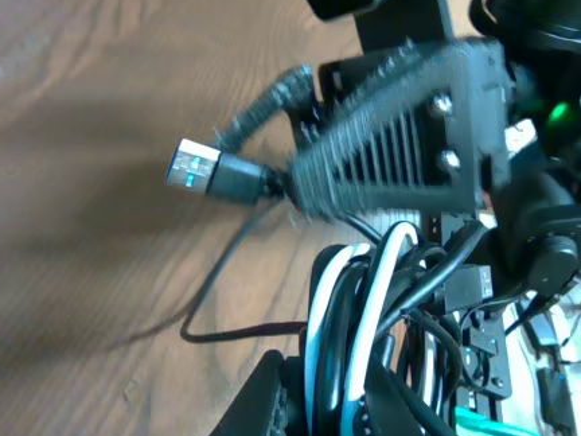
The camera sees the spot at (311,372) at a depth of 78 millimetres.
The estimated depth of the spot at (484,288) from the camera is 359 millimetres.
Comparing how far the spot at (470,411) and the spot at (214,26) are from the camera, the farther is the spot at (214,26).
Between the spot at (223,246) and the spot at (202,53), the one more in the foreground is the spot at (223,246).
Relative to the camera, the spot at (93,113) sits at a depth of 401 millimetres.
